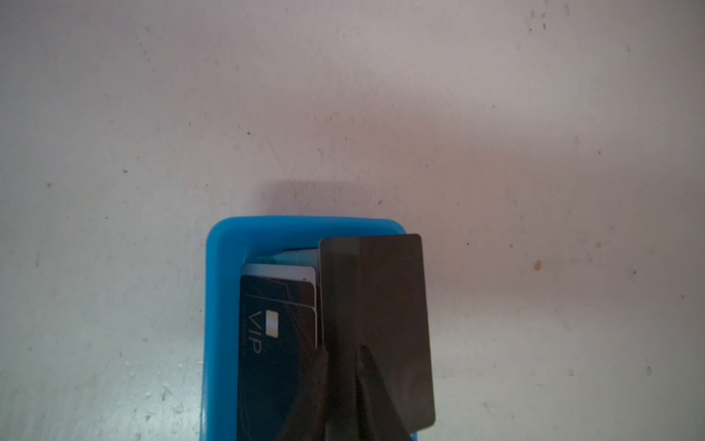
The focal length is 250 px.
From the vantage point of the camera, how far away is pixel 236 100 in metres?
0.156

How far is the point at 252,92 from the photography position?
6.25 inches

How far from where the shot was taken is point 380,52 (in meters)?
0.181

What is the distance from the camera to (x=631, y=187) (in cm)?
21.5

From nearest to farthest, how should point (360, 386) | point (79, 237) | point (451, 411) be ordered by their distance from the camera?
point (360, 386)
point (79, 237)
point (451, 411)

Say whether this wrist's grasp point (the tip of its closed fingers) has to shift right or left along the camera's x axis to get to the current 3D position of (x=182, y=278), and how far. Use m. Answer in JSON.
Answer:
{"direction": "left", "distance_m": 0.087}

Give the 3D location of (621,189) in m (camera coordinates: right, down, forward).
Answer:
(0.244, -0.024, 0.213)

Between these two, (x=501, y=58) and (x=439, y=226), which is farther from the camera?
(x=501, y=58)

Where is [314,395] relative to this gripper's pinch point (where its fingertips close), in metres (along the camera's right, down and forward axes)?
(-0.006, -0.004, -0.025)

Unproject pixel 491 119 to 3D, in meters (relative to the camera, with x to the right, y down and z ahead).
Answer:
(0.120, -0.073, 0.194)

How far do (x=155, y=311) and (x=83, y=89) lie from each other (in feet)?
0.409

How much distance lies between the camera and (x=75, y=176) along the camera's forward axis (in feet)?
0.441

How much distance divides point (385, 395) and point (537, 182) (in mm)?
206

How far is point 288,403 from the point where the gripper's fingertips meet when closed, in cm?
2.6

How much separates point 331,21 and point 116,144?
6.14 inches

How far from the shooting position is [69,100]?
138 mm

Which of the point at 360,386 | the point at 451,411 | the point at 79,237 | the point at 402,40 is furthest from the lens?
the point at 402,40

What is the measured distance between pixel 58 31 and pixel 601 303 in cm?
40.7

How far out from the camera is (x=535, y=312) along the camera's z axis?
18.2 cm

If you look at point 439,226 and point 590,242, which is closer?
point 439,226

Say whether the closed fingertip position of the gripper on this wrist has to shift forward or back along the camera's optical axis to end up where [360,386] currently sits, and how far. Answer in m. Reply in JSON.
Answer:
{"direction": "back", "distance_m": 0.022}

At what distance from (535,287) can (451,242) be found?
7.6 cm

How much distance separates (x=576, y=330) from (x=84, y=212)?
0.334 meters

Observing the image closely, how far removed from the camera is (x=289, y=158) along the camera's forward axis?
15.9cm

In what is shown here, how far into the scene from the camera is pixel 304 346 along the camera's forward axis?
0.096m

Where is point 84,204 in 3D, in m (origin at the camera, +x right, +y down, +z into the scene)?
(-0.138, -0.007, 0.134)

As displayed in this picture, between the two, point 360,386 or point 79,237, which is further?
point 79,237
